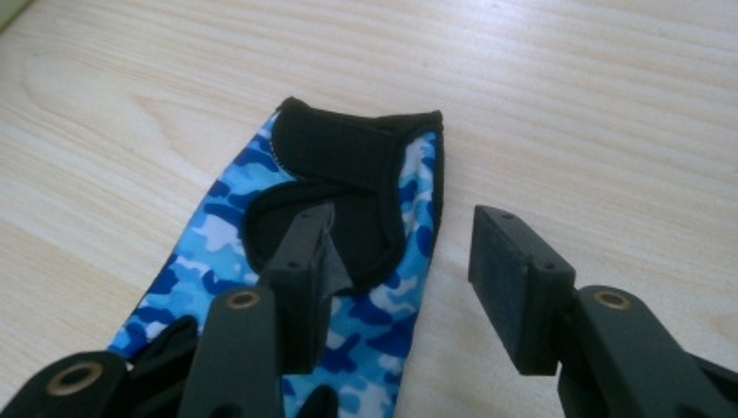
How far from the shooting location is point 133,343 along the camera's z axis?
114mm

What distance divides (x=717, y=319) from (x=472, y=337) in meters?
0.079

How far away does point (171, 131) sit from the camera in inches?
6.28

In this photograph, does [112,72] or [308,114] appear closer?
[308,114]

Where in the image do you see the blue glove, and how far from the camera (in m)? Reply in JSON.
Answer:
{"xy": [348, 340], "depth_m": 0.110}

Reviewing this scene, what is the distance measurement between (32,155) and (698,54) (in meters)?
0.290

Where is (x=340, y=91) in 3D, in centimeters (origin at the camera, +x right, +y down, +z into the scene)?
(-1.2, -5.1, 16.3)

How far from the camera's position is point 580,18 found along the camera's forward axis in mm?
175

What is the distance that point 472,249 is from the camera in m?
0.100

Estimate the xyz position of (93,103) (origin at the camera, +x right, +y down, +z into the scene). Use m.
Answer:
(-0.123, -0.048, 0.168)

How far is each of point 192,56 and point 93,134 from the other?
2.18 inches

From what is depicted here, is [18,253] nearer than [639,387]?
No

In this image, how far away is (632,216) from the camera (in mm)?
135

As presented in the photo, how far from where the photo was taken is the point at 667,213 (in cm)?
13.5

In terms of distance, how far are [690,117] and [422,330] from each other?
138 millimetres

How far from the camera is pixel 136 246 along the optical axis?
0.460ft

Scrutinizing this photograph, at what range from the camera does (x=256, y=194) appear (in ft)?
0.436

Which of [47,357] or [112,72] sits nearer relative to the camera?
[47,357]
